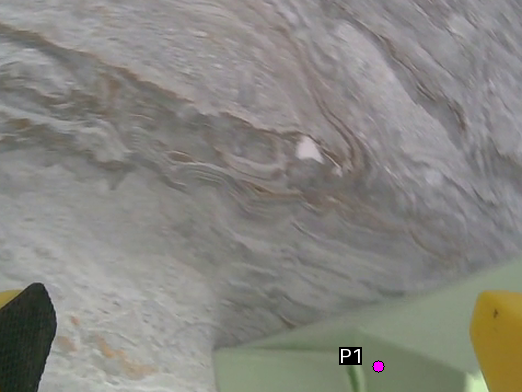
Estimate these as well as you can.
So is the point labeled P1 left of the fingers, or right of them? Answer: Confirmed: right.
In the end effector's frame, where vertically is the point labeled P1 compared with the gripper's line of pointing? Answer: Just 45 mm down.
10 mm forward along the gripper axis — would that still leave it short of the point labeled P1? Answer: Yes
